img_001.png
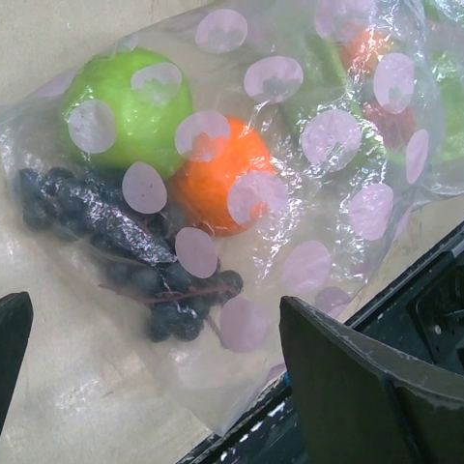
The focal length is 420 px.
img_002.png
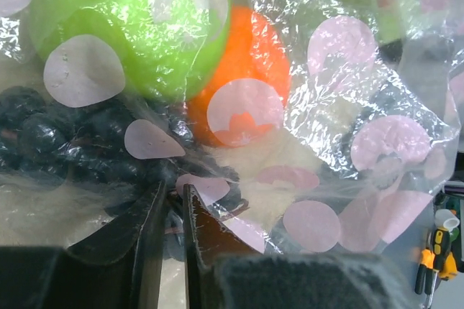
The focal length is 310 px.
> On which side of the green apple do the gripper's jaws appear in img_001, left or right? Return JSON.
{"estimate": "right"}
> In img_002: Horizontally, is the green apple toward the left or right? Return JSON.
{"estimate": "left"}
